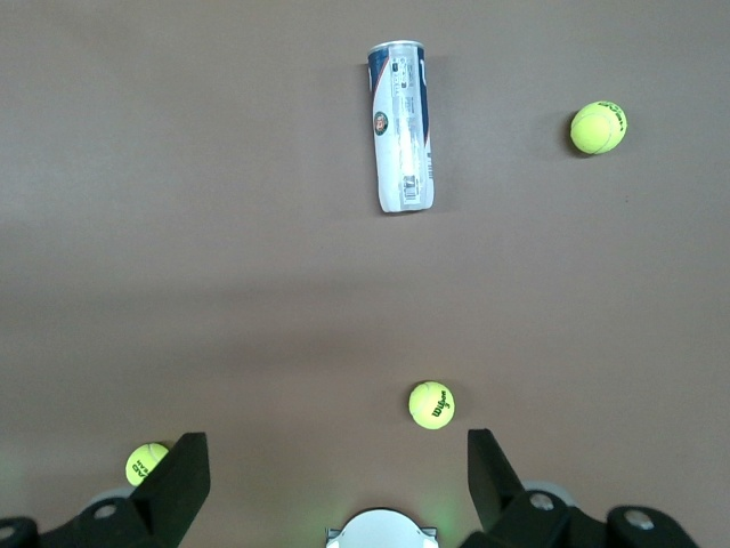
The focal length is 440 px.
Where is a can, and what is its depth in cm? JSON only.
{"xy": [396, 63], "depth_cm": 55.2}
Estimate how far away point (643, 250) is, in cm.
64.3
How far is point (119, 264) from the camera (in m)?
0.688
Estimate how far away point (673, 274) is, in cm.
64.7
